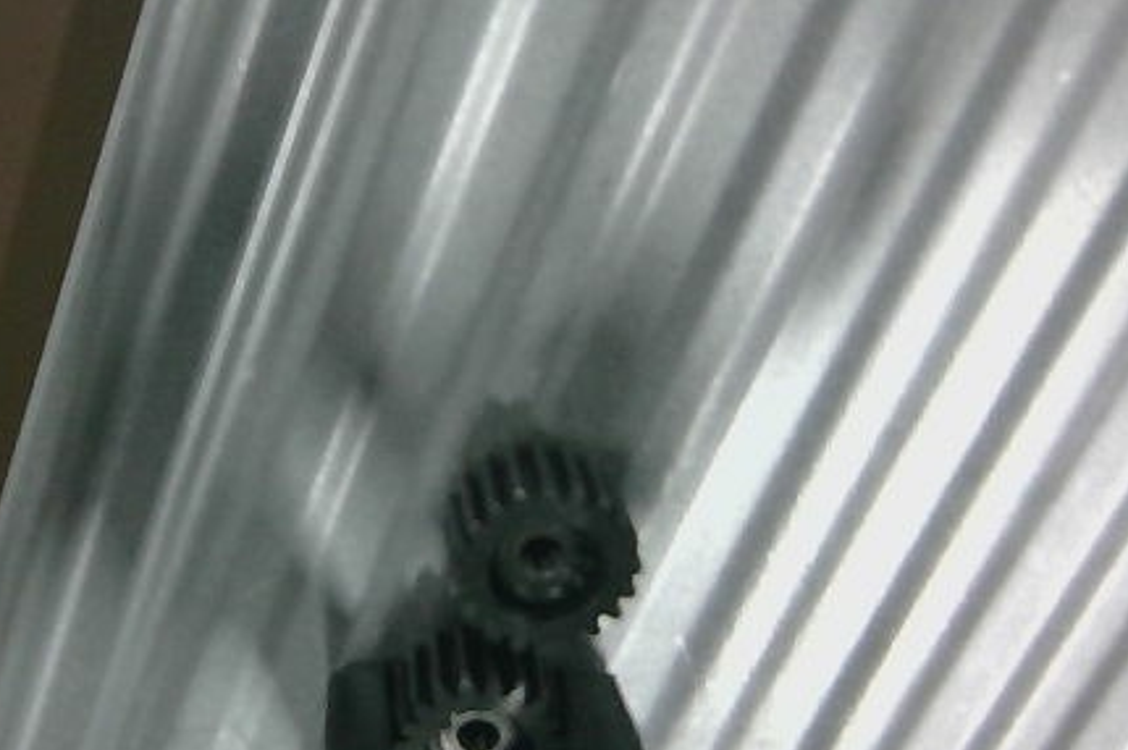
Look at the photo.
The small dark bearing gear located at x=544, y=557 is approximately 2.1 cm in width.
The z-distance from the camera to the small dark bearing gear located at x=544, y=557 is 13.8 cm.
